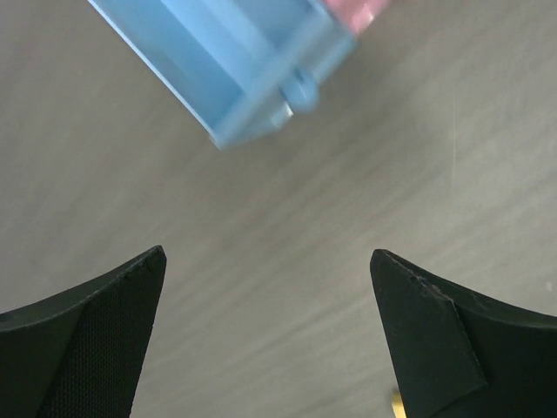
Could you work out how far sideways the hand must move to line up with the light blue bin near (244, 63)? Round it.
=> left: 2 centimeters
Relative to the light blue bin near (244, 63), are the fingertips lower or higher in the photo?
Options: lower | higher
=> lower
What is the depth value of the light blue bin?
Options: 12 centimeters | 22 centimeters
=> 22 centimeters
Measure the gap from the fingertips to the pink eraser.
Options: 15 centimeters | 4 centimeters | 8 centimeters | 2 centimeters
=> 15 centimeters
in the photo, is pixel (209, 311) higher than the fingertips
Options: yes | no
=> no
